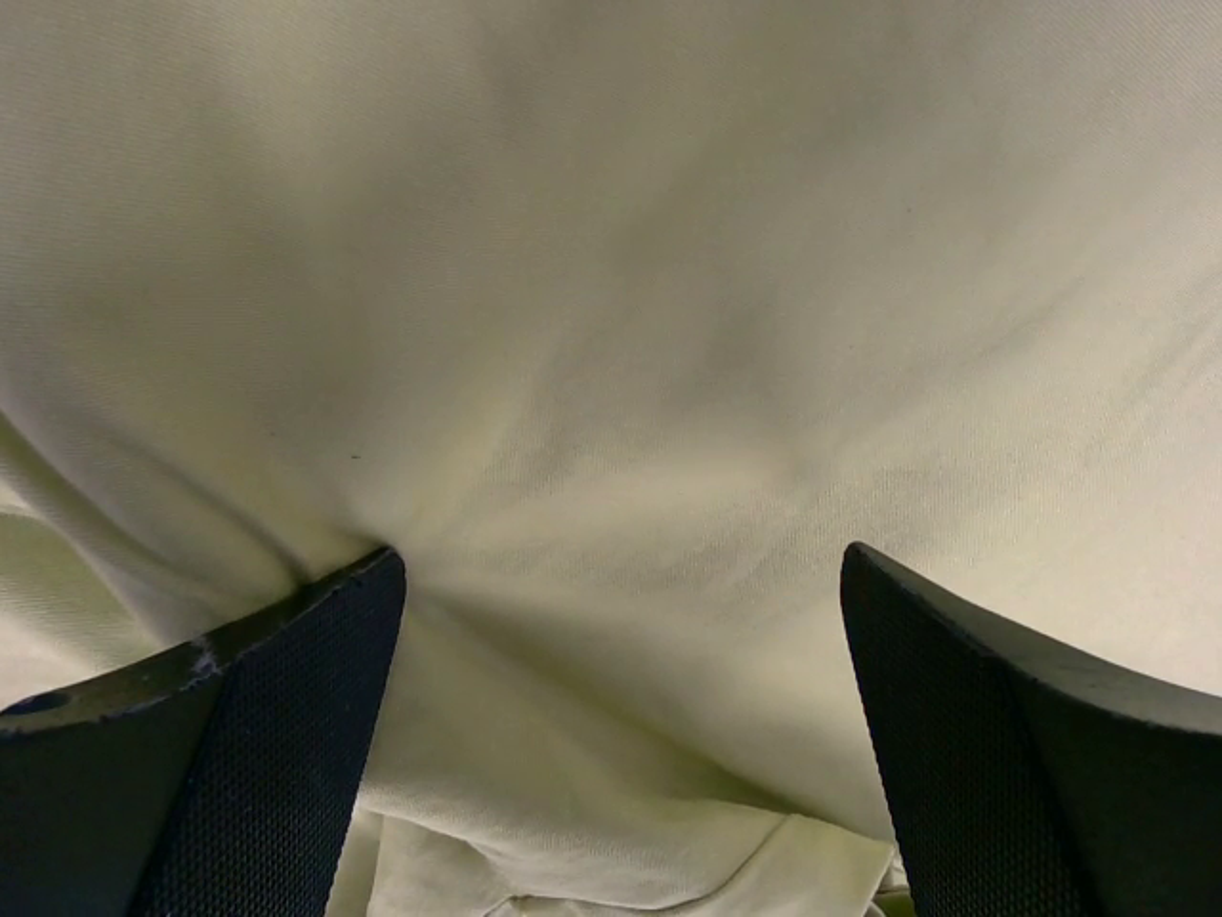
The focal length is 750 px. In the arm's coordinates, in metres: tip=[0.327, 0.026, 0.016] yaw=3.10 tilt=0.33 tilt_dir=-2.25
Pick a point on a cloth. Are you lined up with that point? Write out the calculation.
Cloth: pixel (613, 310)
Spot straight below the gripper: (613, 554)
Offset right in the picture ≈ 0.001 m
Offset up in the picture ≈ 0.049 m
Picture right, in the arm's axes = (cos(yaw), sin(yaw)) = (cos(3.10), sin(3.10)) = (-0.999, 0.042)
Picture up, in the arm's axes = (-sin(yaw), cos(yaw)) = (-0.042, -0.999)
Move = offset right · picture right + offset up · picture up = 0.001 · (-0.999, 0.042) + 0.049 · (-0.042, -0.999) = (-0.003, -0.049) m
Goal = tip + move = (0.327, 0.026) + (-0.003, -0.049) = (0.324, -0.023) m
Distance to move = √((-0.003)² + (-0.049)²) = 0.049 m
Lined up (within 0.02 m)? 0.049 ≥ 0.02, so no
